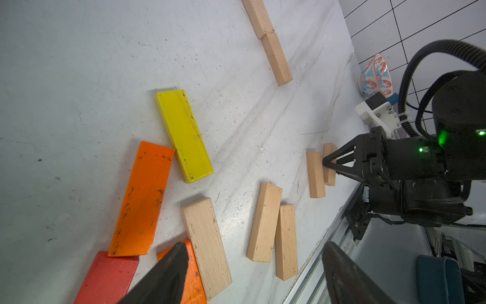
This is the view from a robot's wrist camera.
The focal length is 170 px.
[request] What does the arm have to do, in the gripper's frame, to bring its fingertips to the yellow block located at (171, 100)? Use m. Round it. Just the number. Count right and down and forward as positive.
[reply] -0.08, -0.05, +0.11
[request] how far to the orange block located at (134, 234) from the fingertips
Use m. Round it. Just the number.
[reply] 0.11
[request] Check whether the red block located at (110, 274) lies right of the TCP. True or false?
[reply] false
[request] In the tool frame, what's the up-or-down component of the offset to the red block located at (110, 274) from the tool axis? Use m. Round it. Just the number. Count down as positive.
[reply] +0.05
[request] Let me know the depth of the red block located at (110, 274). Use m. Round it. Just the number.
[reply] 0.13
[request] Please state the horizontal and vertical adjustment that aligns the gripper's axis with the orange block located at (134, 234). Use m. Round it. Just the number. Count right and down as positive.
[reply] -0.10, +0.03
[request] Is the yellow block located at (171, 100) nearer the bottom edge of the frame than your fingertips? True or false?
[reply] false
